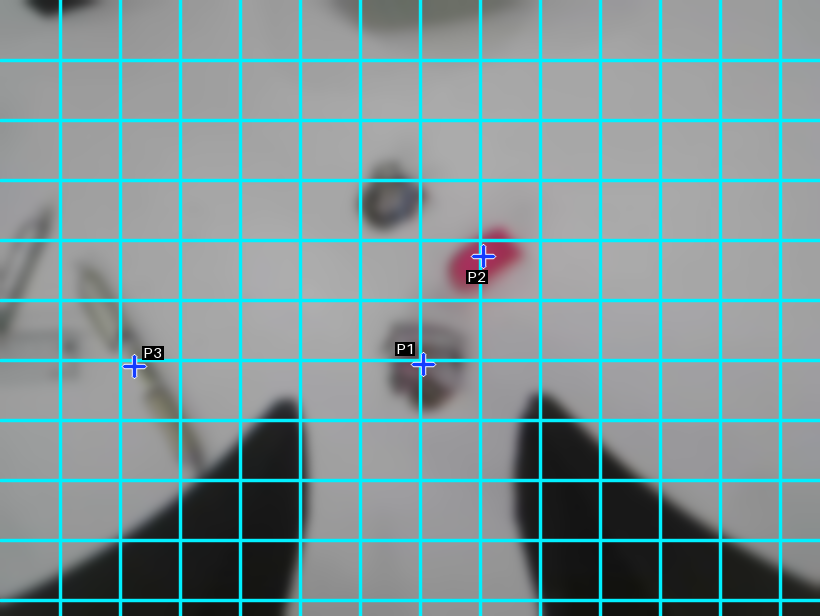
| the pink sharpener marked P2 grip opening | 20 mm |
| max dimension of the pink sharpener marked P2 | 39 mm |
